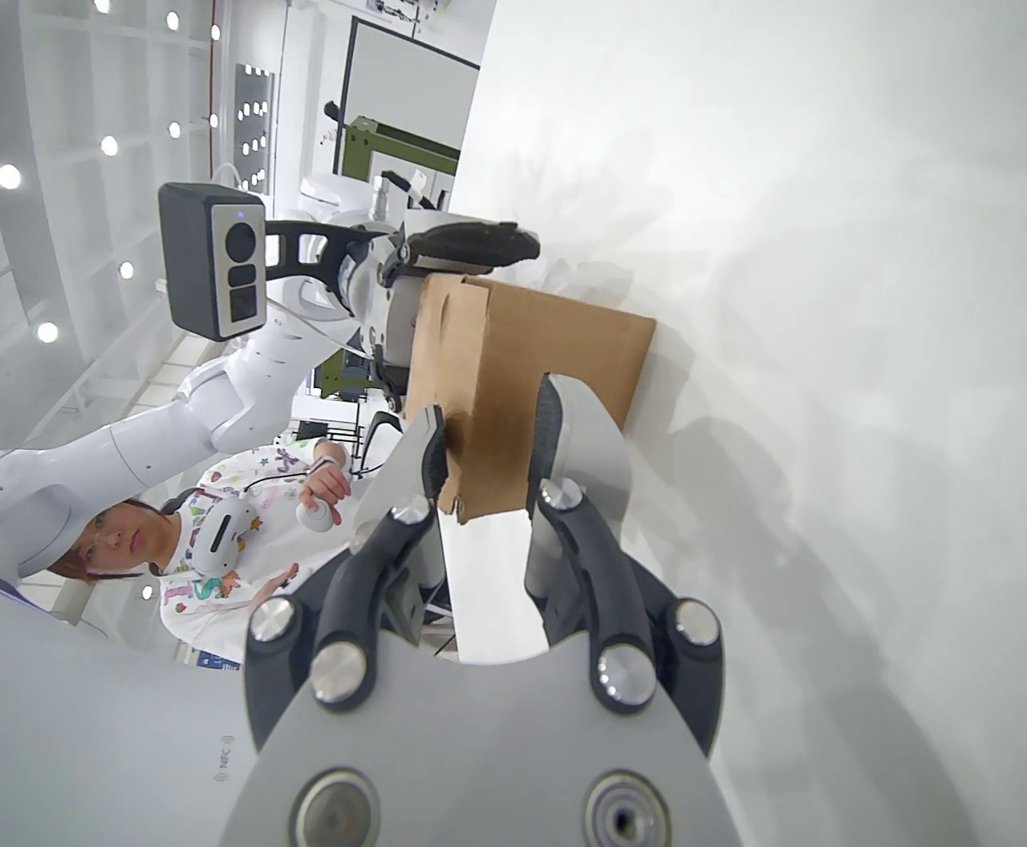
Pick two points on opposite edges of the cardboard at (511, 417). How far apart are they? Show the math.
True size: about 8.0 cm
Edge pixels: (489, 513), (542, 292)
Apparent size = sqrt((542 - 489)^2 + (513 - 292)^2) = 227 px
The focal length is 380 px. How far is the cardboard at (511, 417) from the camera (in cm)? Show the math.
Depth = focal length * true size / apparent size = 380 * 8.0 / 227 = 13.4 cm
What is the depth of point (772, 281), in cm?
10.9
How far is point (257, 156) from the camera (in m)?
5.332
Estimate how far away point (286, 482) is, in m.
0.859
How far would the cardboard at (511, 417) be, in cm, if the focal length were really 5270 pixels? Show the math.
Depth = focal length * true size / apparent size = 5270 * 8.0 / 227 = 185.7 cm
